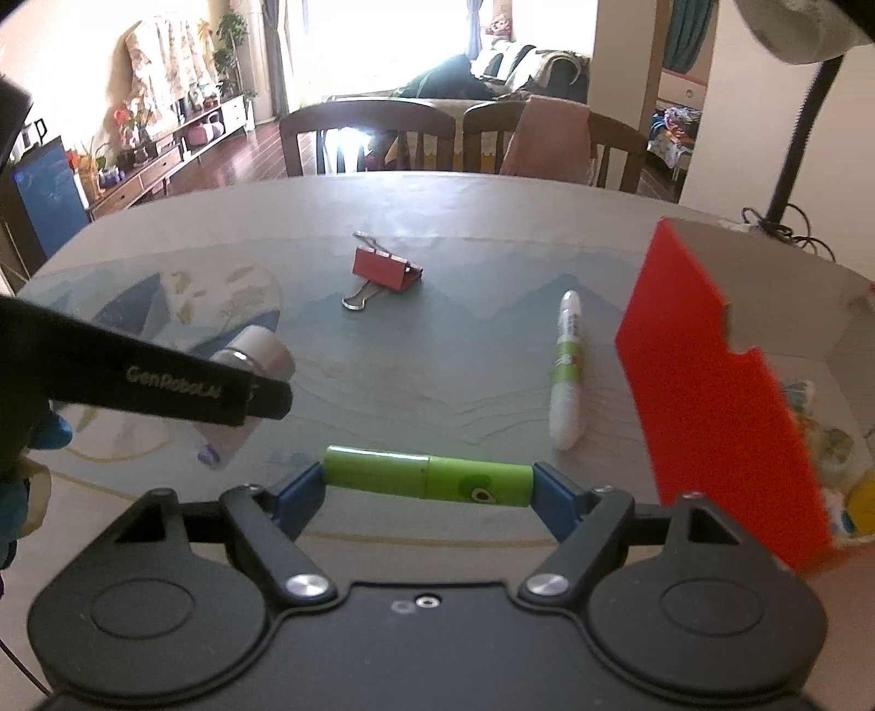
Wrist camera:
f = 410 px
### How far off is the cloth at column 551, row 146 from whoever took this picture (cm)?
78.9

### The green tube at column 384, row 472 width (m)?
0.014

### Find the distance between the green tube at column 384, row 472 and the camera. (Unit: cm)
12.5

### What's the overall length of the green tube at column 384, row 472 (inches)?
2.6

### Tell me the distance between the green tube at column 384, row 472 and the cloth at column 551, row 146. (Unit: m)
0.905

